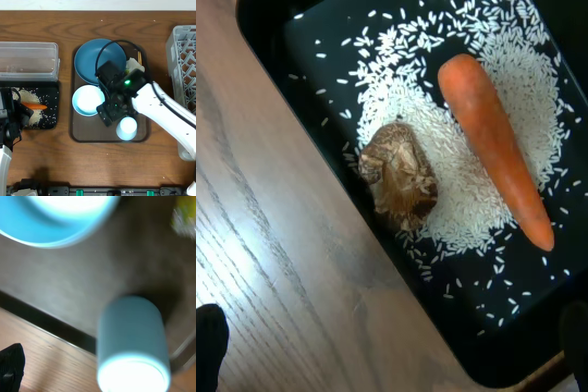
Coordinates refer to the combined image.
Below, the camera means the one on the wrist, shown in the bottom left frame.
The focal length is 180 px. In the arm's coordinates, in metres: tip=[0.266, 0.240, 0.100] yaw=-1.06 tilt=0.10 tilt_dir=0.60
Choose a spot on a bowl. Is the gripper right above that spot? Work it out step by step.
Bowl: pixel (47, 218)
Going straight down, the gripper lands at: (117, 293)
Gap right in the image ~ -0.068 m
Gap up in the image ~ 0.078 m
Image right, in the arm's axes = (cos(yaw), sin(yaw)) = (cos(-1.06), sin(-1.06)) = (0.489, -0.872)
Image up, in the arm's axes = (-sin(yaw), cos(yaw)) = (0.872, 0.489)
Move = gap right * image right + gap up * image up = -0.068 * (0.489, -0.872) + 0.078 * (0.872, 0.489) = (0.035, 0.097) m
New position = tip + move = (0.266, 0.240) + (0.035, 0.097) = (0.301, 0.337) m
Distance to move = sqrt(0.035**2 + 0.097**2) = 0.103 m
Lined up (within 0.02 m)? 0.103 >= 0.02, so no
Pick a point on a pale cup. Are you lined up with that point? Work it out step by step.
Pale cup: pixel (131, 338)
Going straight down, the gripper lands at: (117, 293)
Gap right in the image ~ 0.012 m
Gap up in the image ~ -0.016 m
Image right, in the arm's axes = (cos(yaw), sin(yaw)) = (cos(-1.06), sin(-1.06)) = (0.489, -0.872)
Image up, in the arm's axes = (-sin(yaw), cos(yaw)) = (0.872, 0.489)
Move = gap right * image right + gap up * image up = 0.012 * (0.489, -0.872) + (-0.016) * (0.872, 0.489) = (-0.008, -0.018) m
New position = tip + move = (0.266, 0.240) + (-0.008, -0.018) = (0.258, 0.222) m
Distance to move = sqrt((-0.008)**2 + (-0.018)**2) = 0.01970 m
Lined up (within 0.02 m)? 0.01970 < 0.02, so yes
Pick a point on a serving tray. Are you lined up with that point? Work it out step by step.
Serving tray: pixel (80, 278)
Going straight down, the gripper lands at: (117, 293)
Gap right in the image ~ -0.041 m
Gap up in the image ~ 0.017 m
Image right, in the arm's axes = (cos(yaw), sin(yaw)) = (cos(-1.06), sin(-1.06)) = (0.489, -0.872)
Image up, in the arm's axes = (-sin(yaw), cos(yaw)) = (0.872, 0.489)
Move = gap right * image right + gap up * image up = -0.041 * (0.489, -0.872) + 0.017 * (0.872, 0.489) = (-0.005, 0.044) m
New position = tip + move = (0.266, 0.240) + (-0.005, 0.044) = (0.261, 0.284) m
Distance to move = sqrt((-0.005)**2 + 0.044**2) = 0.044 m
Lined up (within 0.02 m)? 0.044 >= 0.02, so no
